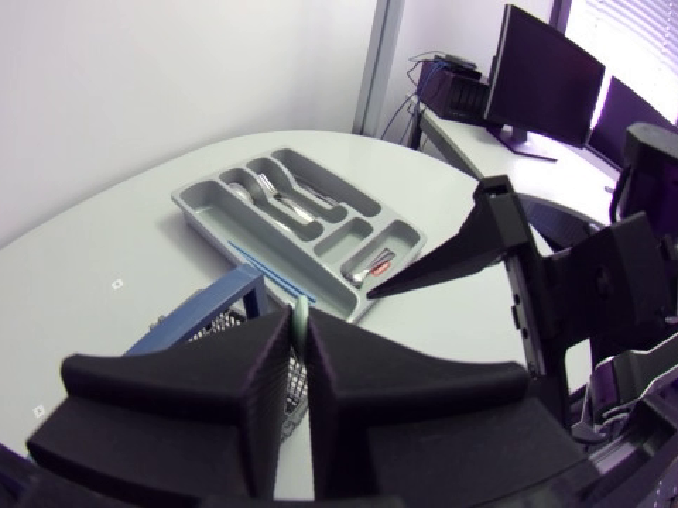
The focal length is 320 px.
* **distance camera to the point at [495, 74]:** 88.9 cm
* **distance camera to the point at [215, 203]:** 54.8 cm
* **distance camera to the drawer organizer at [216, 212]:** 54.4 cm
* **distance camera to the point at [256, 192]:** 56.8 cm
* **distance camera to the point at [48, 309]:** 32.7 cm
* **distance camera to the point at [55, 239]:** 41.5 cm
